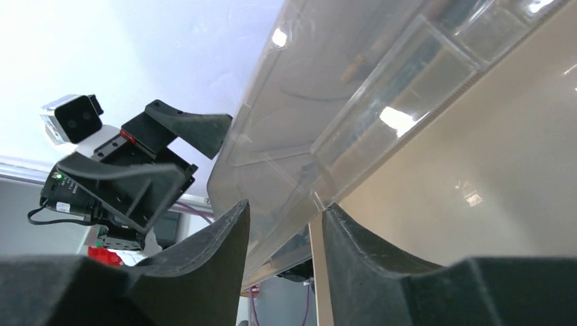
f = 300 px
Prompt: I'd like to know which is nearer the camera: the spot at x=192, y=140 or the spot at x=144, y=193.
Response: the spot at x=144, y=193

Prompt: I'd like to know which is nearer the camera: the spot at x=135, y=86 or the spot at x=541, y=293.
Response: the spot at x=541, y=293

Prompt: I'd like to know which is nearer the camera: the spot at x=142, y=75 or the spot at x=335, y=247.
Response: the spot at x=335, y=247

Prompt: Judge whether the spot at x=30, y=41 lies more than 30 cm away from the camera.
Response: yes

